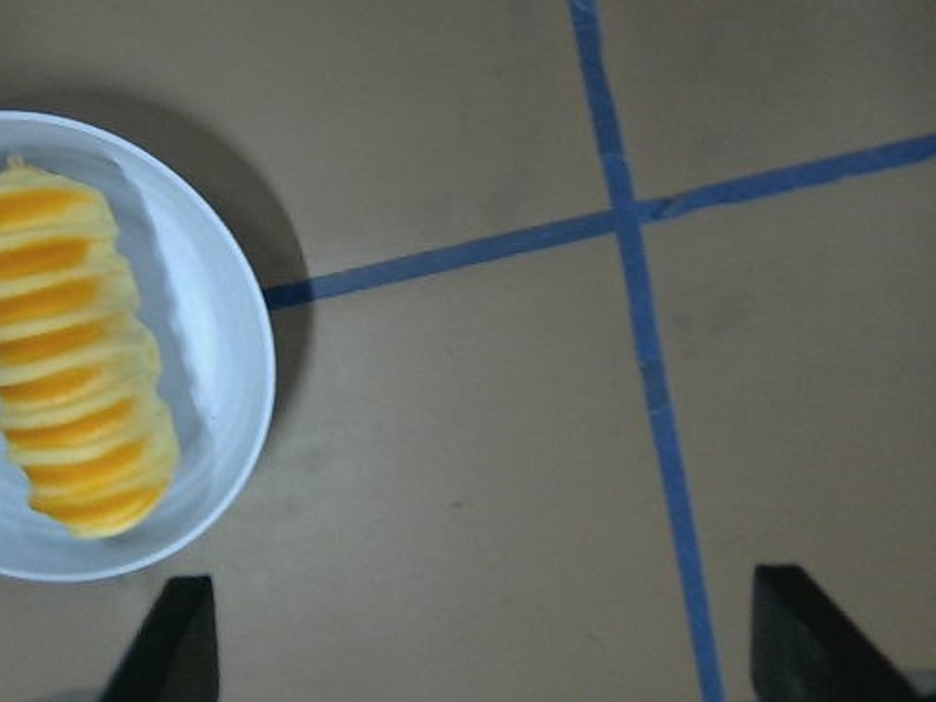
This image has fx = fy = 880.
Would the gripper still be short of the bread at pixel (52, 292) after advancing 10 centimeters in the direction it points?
Yes
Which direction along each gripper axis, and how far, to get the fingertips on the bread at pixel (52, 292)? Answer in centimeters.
14.9 centimeters left, 3.5 centimeters up, 17.6 centimeters forward
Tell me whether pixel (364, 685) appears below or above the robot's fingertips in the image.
Below
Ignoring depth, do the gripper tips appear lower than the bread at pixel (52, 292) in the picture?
Yes
